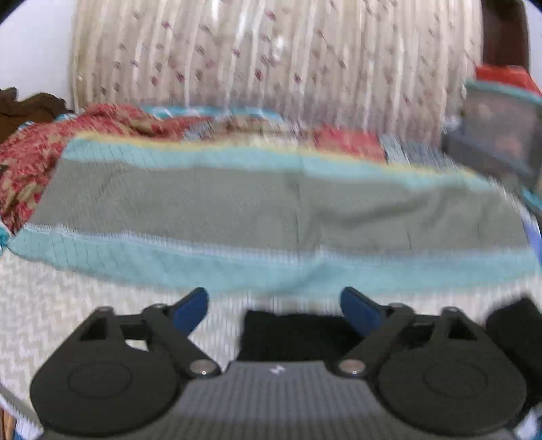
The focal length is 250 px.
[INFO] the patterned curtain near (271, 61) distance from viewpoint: 912 mm.
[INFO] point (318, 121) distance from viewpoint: 1089 mm.
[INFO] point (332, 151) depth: 655 mm.
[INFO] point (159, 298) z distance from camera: 352 mm.
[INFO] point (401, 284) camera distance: 405 mm.
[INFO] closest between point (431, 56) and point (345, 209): Point (345, 209).
